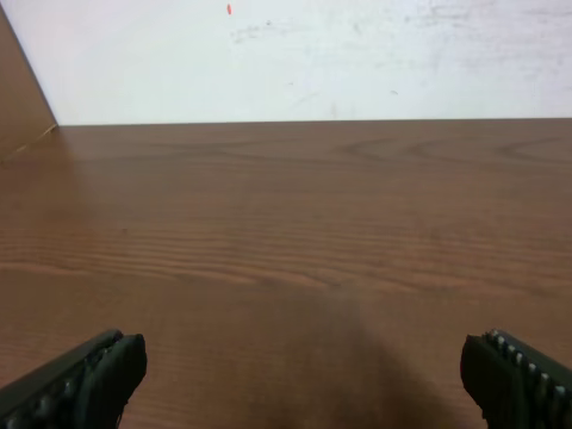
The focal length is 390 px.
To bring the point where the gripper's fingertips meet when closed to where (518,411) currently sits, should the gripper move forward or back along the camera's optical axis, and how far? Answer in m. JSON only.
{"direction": "back", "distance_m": 0.027}

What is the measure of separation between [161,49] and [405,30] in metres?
0.35

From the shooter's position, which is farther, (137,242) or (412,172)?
(412,172)

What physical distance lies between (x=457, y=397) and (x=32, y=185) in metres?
0.55

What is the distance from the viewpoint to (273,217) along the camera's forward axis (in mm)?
413

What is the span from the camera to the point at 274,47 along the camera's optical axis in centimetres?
55.3

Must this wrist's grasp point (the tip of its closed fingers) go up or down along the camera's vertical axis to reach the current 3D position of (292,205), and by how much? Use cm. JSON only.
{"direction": "up", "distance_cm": 4.4}

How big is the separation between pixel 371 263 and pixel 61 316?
26.7 centimetres

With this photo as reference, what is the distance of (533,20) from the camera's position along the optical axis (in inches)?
18.74

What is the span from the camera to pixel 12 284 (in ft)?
1.22

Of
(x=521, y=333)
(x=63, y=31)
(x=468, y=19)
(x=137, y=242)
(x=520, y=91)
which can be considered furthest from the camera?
(x=63, y=31)

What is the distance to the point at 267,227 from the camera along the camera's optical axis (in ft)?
1.31

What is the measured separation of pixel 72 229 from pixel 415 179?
389mm

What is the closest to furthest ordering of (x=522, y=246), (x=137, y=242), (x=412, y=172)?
1. (x=522, y=246)
2. (x=137, y=242)
3. (x=412, y=172)

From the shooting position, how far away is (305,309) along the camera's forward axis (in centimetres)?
30.9

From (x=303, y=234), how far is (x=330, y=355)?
0.458ft

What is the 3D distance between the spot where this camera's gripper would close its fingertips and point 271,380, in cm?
18.5

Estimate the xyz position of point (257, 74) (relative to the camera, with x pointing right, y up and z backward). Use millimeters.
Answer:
(-41, 209, -580)

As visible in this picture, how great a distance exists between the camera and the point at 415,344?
0.887 feet

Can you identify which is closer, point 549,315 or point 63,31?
point 549,315

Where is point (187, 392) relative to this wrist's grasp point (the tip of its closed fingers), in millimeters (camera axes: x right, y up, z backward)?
(-70, -86, -167)

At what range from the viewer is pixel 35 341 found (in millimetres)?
313

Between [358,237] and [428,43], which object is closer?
[358,237]

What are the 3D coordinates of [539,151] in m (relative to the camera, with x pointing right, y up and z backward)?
(0.318, 0.079, -0.468)

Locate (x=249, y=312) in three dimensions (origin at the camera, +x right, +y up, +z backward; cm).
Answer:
(-2.9, -7.9, -31.2)

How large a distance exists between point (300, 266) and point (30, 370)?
0.722 ft

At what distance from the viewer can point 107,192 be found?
49.2 centimetres
